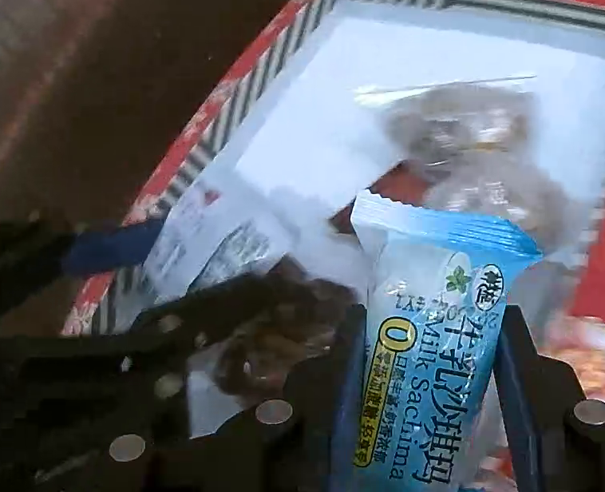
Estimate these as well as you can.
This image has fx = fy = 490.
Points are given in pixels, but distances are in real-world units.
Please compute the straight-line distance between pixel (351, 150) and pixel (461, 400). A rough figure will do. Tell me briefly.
8 inches
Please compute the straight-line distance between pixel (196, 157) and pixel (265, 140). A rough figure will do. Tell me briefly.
2 inches
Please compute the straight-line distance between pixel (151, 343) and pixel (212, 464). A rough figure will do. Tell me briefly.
3 inches
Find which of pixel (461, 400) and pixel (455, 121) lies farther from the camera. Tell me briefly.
Pixel (455, 121), I'd say.
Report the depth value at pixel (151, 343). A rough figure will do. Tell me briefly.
5 inches.
